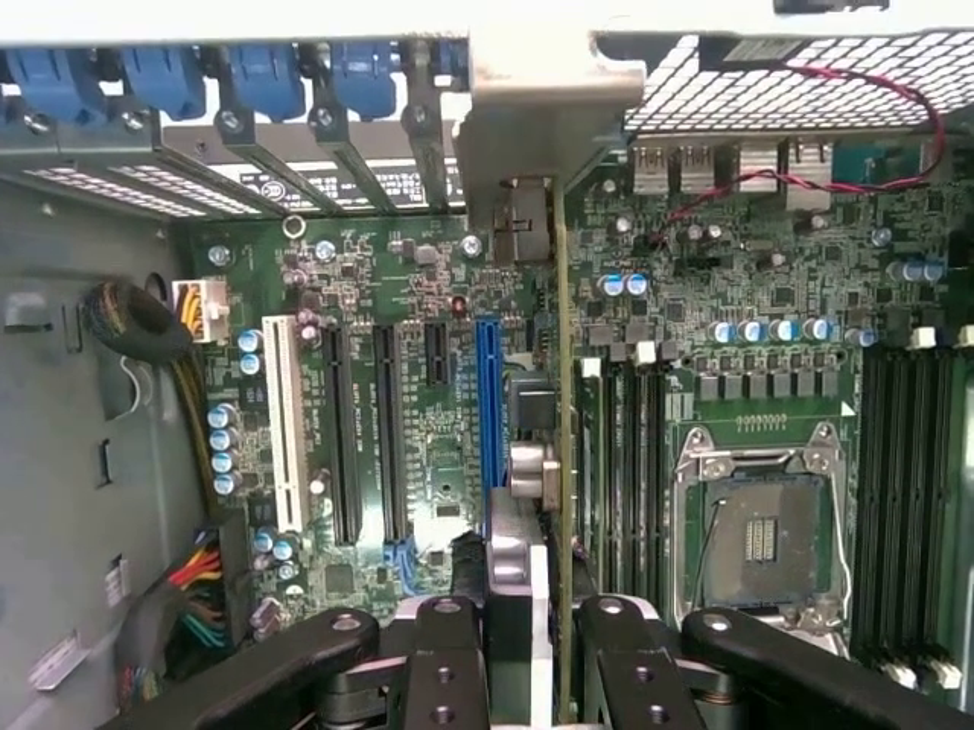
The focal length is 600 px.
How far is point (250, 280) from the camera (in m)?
0.24
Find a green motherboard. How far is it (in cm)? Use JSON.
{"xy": [411, 289], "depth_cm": 24.1}
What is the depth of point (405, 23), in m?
0.09
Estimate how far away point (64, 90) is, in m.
0.12
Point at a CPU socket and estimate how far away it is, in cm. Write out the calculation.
Location: (760, 534)
Edges: (672, 526), (835, 520)
Size in the image = √((835 - 672)² + (526 - 520)²) = 163 px
Physical size ≈ 7.3 cm
Distance = focal length · physical size / size in the image = 600 · 7.3 / 163 = 26.9 cm
